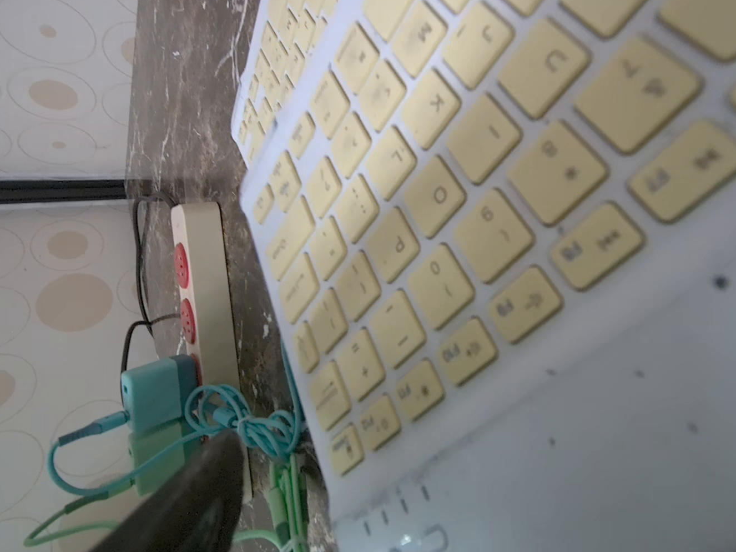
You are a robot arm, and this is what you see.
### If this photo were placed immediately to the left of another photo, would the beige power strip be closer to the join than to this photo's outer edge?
No

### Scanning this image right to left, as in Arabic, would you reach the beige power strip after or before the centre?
After

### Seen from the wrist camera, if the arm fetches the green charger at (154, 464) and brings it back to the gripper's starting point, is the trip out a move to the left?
Yes

